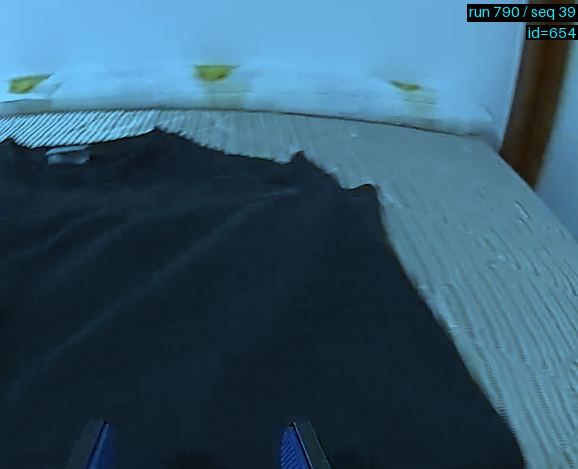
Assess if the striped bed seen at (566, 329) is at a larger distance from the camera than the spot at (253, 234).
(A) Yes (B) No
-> (A)
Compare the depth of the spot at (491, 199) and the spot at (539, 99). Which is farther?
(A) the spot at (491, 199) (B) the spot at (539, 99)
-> (B)
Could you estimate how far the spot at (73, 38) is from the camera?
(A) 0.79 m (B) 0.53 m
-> (B)
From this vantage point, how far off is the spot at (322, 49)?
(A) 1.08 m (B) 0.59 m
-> (B)
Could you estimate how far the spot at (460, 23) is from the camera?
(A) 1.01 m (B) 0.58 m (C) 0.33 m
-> (B)
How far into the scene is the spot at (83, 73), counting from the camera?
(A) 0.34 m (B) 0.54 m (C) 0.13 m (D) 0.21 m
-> (B)
